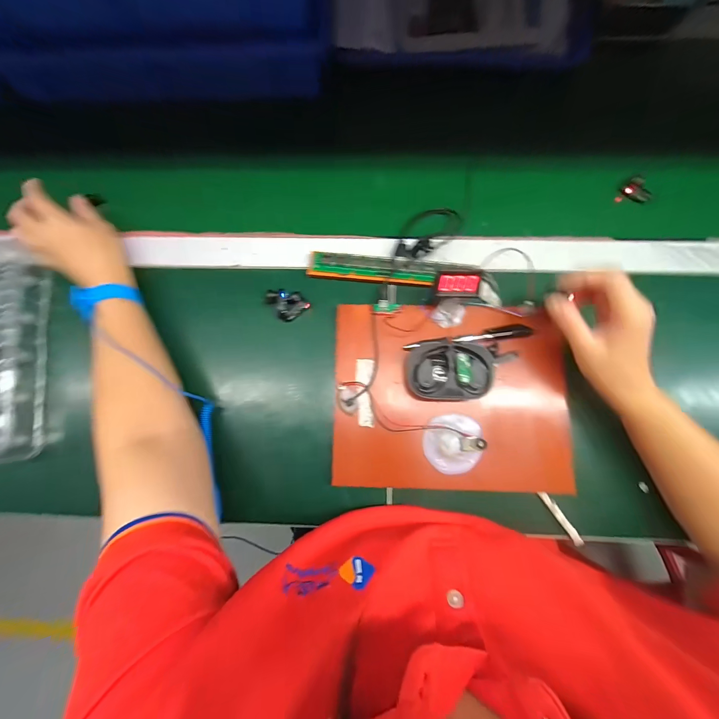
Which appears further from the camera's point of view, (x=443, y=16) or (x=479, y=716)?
(x=443, y=16)

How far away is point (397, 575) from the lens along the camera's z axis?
0.253m

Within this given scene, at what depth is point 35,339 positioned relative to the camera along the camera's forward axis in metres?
0.379

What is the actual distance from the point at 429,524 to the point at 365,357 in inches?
7.08

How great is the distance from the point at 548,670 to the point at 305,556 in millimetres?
176

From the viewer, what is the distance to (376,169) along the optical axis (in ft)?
1.636

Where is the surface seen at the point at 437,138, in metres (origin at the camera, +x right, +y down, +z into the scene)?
(0.115, -0.328, 0.472)

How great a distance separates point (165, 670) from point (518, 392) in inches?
14.16

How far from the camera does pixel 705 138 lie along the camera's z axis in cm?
105.3

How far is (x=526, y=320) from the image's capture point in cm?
35.1

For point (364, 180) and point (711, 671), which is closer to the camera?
point (711, 671)

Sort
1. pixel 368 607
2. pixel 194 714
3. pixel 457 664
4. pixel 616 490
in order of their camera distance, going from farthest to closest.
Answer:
pixel 616 490
pixel 368 607
pixel 457 664
pixel 194 714

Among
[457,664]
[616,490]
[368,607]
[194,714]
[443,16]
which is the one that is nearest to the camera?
[194,714]

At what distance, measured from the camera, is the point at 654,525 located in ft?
1.111

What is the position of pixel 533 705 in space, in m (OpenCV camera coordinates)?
(0.088, 0.175, 0.161)

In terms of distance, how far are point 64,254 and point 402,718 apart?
1.695 ft

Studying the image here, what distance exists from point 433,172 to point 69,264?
0.503 meters

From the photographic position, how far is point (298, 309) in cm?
37.6

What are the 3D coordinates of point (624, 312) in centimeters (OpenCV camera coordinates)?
(23.0, -4.1, 27.5)

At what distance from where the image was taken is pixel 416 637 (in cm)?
21.7

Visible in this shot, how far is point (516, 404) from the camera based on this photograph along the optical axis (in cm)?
35.6

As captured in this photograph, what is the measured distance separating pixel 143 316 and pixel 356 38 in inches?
17.50

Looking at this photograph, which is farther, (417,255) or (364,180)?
(364,180)
